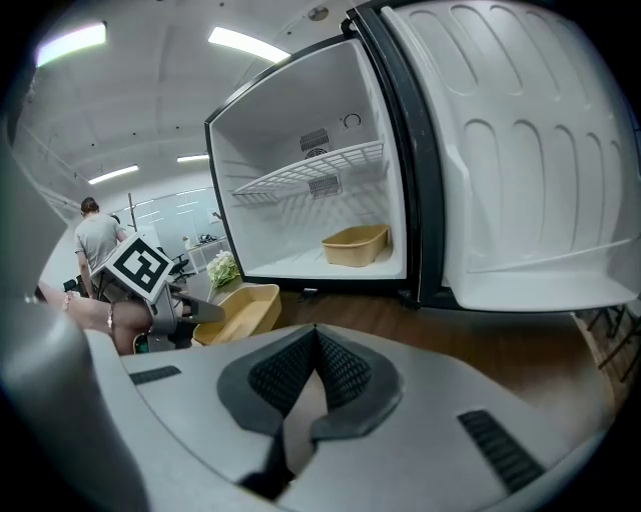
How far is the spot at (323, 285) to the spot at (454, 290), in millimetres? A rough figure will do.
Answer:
217 mm.
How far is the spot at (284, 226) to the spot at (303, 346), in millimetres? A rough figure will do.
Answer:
478 mm.
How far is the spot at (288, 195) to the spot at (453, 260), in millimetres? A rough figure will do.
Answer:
476 mm.
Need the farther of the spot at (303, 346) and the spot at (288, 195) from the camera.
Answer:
The spot at (288, 195).
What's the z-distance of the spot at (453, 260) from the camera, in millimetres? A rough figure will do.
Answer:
130 mm.
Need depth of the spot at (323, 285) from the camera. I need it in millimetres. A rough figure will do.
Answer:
293 mm.
